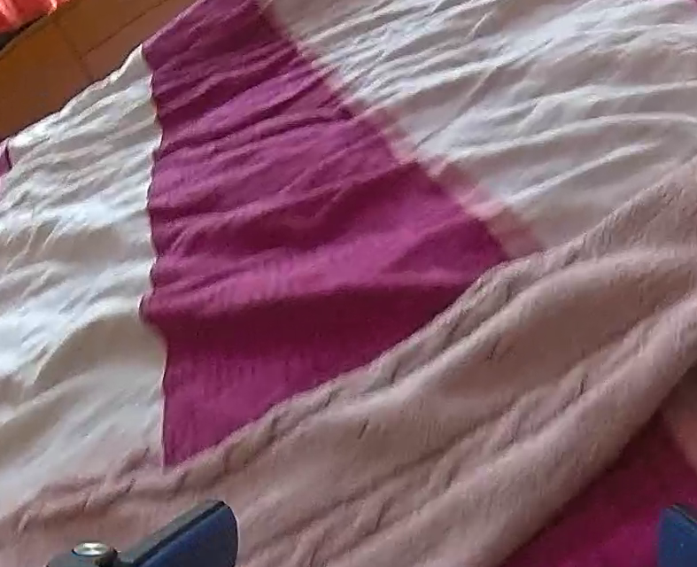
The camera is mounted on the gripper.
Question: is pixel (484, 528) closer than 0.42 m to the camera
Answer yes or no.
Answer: Yes.

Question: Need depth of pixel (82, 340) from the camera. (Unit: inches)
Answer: 16.1 in.

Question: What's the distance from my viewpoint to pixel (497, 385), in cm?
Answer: 21.5 cm.

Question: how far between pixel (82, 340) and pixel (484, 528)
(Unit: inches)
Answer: 12.6 in.

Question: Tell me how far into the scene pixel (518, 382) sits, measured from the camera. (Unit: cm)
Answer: 21.3 cm.

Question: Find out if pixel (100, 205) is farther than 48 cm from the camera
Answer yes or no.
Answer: Yes.

